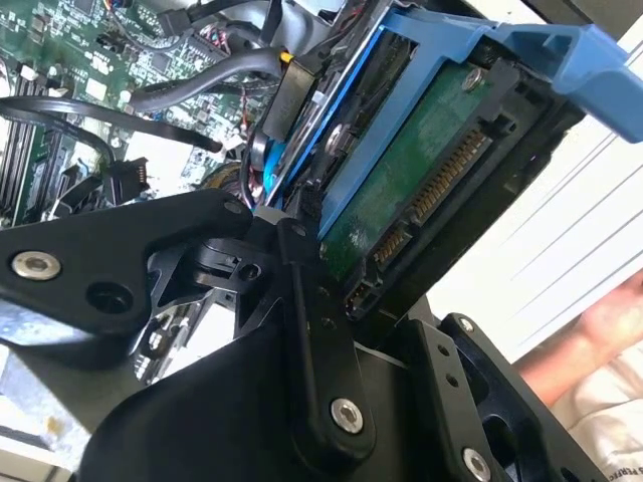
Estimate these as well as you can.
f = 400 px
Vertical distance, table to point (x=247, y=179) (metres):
0.090
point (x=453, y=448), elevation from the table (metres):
0.285
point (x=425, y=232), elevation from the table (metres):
0.243
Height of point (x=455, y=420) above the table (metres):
0.279
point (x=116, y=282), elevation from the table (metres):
0.270
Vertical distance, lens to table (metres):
0.322
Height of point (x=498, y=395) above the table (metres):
0.261
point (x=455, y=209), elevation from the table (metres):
0.244
